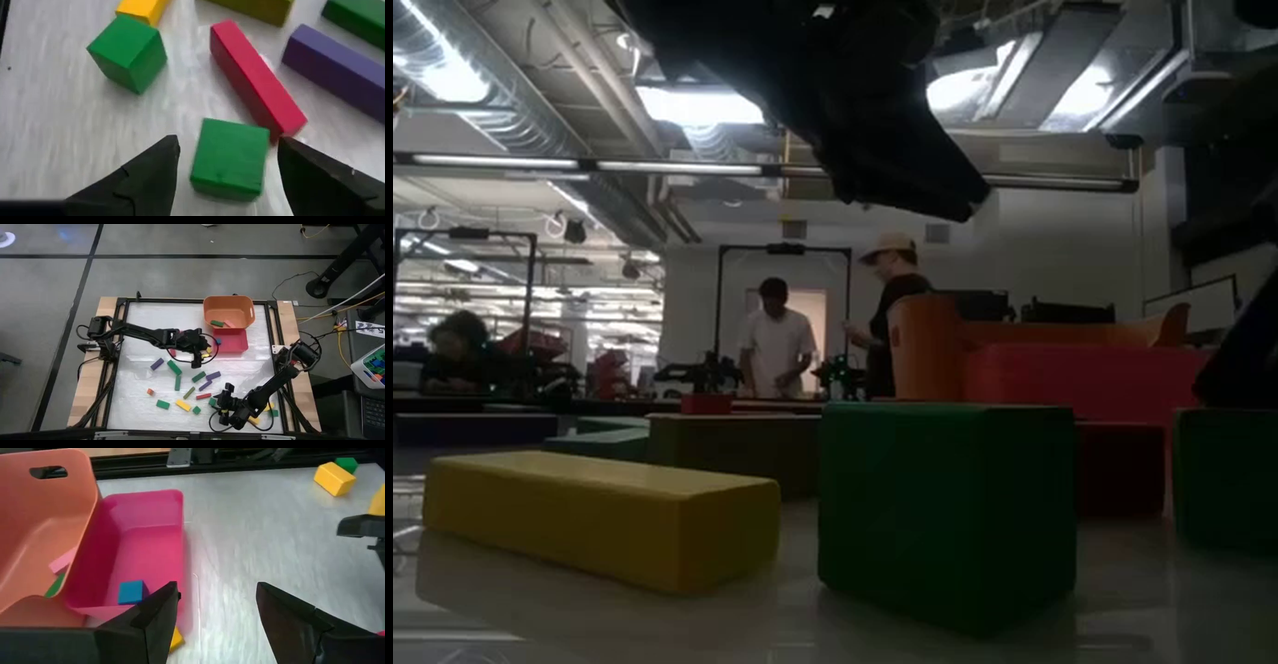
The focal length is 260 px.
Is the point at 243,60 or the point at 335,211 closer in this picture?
the point at 335,211

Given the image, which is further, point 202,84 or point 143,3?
point 143,3

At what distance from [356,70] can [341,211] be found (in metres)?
0.095

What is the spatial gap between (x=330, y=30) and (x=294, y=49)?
46 mm

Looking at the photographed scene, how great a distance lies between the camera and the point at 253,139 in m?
0.119

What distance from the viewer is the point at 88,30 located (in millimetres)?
202

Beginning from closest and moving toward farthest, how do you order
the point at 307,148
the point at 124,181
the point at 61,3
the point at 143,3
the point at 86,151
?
the point at 124,181 → the point at 307,148 → the point at 86,151 → the point at 143,3 → the point at 61,3

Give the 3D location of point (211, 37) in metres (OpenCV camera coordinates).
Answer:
(0.012, -0.045, 0.168)

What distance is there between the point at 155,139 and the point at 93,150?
0.122ft

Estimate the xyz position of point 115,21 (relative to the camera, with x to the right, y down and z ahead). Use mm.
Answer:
(-46, -52, 161)

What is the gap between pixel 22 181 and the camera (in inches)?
6.05

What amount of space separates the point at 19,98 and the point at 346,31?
8.89 inches

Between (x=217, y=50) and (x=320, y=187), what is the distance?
10.8cm

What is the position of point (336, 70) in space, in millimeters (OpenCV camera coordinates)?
(81, -21, 143)

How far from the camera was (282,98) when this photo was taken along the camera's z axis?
0.131 metres

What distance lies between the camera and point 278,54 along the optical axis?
174 millimetres

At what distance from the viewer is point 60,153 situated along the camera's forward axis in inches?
6.26

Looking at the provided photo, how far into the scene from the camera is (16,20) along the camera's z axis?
21.6 cm

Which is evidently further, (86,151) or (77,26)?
(77,26)

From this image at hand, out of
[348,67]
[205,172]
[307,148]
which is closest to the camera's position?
[307,148]

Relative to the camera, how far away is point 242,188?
111mm

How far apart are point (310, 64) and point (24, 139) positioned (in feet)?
0.588

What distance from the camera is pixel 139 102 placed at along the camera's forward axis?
169mm
